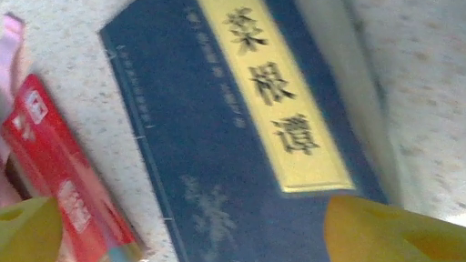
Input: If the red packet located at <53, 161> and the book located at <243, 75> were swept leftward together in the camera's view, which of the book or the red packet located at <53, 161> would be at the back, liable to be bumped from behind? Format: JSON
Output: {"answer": "the book"}
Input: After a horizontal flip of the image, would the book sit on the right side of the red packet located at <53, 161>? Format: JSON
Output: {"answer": "no"}
